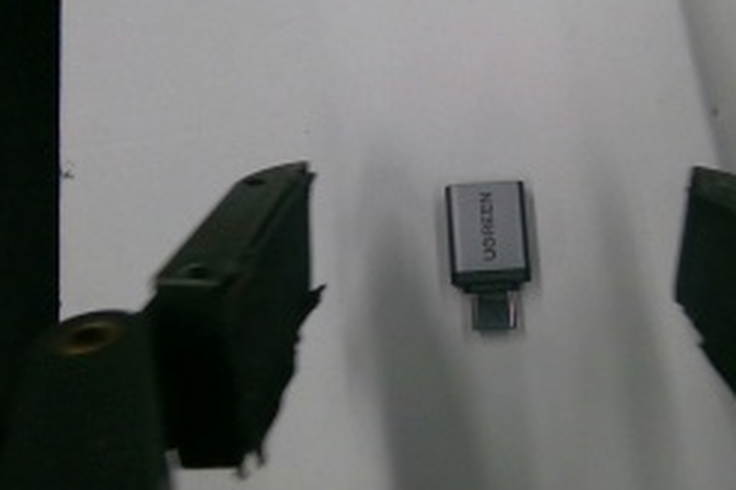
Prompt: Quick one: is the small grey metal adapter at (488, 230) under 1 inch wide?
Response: yep

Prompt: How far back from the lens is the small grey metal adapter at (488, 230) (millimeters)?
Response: 116 millimeters

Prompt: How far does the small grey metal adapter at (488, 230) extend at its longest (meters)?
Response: 0.026 meters

